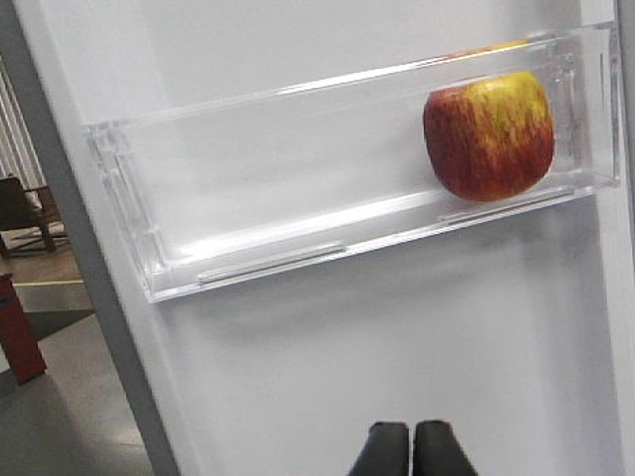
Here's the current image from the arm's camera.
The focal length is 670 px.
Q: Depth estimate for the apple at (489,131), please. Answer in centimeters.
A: 34.4 cm
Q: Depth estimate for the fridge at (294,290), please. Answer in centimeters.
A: 41.7 cm
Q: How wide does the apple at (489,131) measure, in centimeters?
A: 6.7 cm
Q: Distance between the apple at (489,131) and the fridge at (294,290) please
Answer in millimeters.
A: 156 mm
